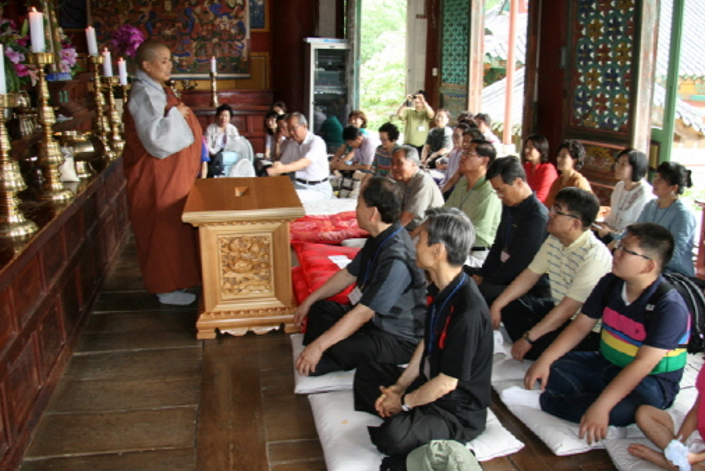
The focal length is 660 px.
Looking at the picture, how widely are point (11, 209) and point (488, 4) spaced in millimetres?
17086

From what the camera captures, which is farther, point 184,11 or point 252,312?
point 184,11

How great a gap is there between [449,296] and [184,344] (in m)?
1.59

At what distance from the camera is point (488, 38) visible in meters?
13.1

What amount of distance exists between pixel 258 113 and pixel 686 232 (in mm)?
7256

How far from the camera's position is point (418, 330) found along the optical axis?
9.03 ft

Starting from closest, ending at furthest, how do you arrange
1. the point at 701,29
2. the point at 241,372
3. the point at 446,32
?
the point at 241,372 → the point at 446,32 → the point at 701,29

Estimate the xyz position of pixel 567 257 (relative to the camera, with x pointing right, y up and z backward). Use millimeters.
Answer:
(893, -90, -2716)

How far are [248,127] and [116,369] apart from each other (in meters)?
7.12

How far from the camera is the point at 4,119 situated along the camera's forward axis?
7.66 feet

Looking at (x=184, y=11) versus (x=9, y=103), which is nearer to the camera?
(x=9, y=103)

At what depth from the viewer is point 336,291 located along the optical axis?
2.97 m

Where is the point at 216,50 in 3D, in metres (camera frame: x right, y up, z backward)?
(-1.94, 2.64, -9.49)

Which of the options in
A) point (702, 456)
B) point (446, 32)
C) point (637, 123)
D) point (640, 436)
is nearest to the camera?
point (702, 456)

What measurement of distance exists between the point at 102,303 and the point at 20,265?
155 centimetres

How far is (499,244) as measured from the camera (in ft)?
10.9

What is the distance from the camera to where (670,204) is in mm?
3394

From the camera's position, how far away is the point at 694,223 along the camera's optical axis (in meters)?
3.30

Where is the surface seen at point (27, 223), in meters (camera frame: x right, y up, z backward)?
(-1.15, 0.04, -2.39)

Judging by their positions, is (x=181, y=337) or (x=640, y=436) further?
(x=181, y=337)

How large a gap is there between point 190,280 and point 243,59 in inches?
263

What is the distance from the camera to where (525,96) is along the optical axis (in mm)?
6292

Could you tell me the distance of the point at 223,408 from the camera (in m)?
2.56
